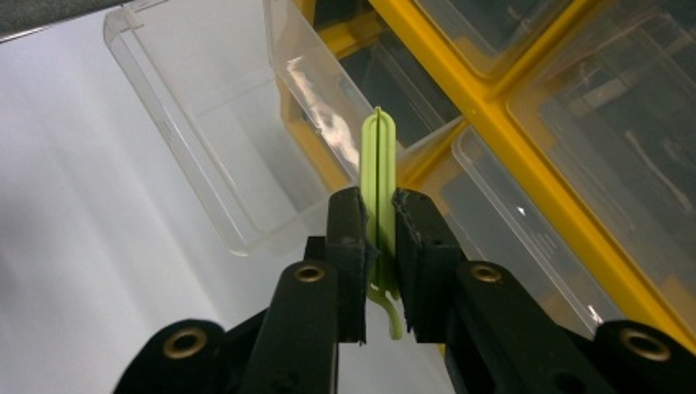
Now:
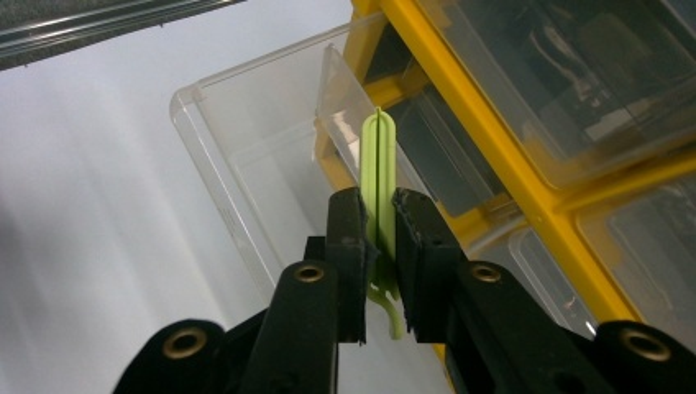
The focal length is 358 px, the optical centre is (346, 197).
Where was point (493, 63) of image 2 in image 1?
out of view
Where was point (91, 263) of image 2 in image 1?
[62, 239]
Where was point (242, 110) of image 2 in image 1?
[186, 48]
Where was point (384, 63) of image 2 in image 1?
[333, 6]
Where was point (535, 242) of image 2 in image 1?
[475, 139]
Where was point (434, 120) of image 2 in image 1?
[390, 66]
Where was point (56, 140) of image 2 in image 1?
[19, 122]
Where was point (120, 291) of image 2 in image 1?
[94, 264]
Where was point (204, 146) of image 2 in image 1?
[141, 67]
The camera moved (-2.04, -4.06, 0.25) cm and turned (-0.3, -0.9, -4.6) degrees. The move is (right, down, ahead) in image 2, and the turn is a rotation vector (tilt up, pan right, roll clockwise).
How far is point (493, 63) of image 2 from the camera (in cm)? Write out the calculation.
In image 1: out of view, so can't triangulate
Estimated depth ~ 14.6 cm
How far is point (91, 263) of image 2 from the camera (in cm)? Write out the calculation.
In image 1: (62, 239)
Lens distortion: small
Corrected for the turn = (62, 239) rotated by (0.3, 0.9, 4.6) degrees = (69, 214)
Disparity in y = 214 - 263 = -49 px
Pixels from centre = 214 - 197 = 17 px
Depth = (focal length * move down - pixels from centre * move ahead) / disparity = (358 * (-4.06) - 17 * 0.25) / (-49) = (-1453.48 - 4.25) / (-49) = -1457.73 / (-49) = 29.7 cm
